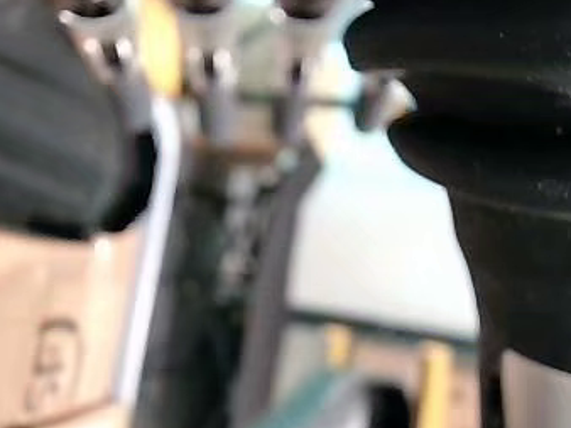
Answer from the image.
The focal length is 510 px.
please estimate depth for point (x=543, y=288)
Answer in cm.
Close to 6.9 centimetres.
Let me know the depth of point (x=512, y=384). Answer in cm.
Around 8.0 centimetres.
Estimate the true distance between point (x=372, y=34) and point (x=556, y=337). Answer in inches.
Straight line: 1.8 inches.
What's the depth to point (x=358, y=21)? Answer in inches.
That's 2.8 inches.
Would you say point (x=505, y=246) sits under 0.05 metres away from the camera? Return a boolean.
false
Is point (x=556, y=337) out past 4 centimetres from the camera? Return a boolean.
true
